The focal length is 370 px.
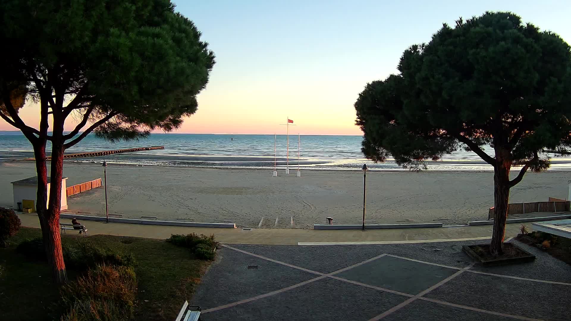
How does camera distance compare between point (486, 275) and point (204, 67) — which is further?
point (486, 275)

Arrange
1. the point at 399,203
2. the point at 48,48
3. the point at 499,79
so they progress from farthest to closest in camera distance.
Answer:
the point at 399,203, the point at 499,79, the point at 48,48

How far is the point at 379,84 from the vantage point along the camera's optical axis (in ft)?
41.1

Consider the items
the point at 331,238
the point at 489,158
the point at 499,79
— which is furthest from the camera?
the point at 331,238

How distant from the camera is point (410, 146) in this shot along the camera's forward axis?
11.2 meters

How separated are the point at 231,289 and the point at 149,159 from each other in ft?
201

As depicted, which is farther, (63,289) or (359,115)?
(359,115)

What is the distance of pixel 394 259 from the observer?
12.4 meters

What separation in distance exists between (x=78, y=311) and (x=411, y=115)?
31.9 ft

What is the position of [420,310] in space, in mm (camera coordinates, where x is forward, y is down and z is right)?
(8688, 3571, 3210)

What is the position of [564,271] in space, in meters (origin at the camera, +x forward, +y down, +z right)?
(11.23, 3.42, 8.57)

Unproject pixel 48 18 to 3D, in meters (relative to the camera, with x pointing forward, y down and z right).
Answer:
(6.45, -2.50, -4.17)

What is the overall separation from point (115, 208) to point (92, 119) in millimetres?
15933

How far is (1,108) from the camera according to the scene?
9.04 m

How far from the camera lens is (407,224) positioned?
56.6ft

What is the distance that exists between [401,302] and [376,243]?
5.31m

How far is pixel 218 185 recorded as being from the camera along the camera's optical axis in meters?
33.6

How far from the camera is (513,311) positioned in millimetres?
8594

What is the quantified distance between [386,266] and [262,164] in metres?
46.8

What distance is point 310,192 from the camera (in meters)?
30.2

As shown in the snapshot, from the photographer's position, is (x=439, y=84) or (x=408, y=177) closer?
(x=439, y=84)

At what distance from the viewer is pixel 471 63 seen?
10.3 m

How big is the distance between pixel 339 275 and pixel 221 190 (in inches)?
822
